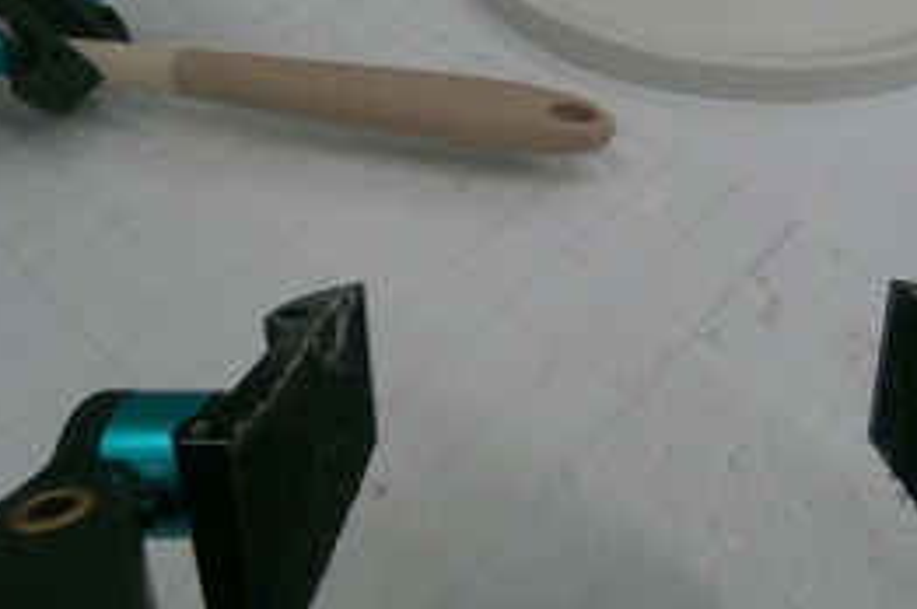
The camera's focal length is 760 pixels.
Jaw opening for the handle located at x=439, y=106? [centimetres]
1.8 cm
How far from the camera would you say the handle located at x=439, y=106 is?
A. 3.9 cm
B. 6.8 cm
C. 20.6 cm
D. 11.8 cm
C. 20.6 cm
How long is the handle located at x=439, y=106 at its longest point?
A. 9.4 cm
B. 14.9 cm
B. 14.9 cm
